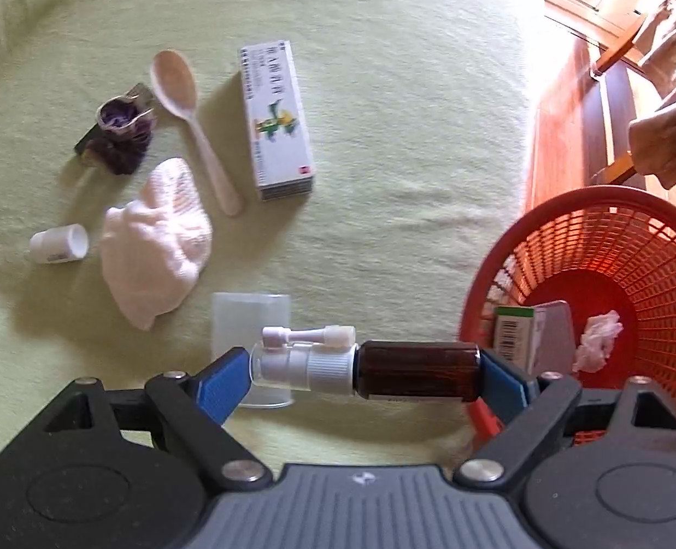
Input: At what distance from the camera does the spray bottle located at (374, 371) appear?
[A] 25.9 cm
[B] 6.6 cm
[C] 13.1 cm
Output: C
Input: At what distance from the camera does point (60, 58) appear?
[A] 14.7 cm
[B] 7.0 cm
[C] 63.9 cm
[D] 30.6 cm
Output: D
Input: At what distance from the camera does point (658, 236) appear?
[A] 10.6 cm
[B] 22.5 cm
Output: B
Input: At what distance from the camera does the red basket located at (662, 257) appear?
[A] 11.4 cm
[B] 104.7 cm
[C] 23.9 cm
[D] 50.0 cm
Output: C
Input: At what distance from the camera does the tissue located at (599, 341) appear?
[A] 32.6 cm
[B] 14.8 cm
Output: A
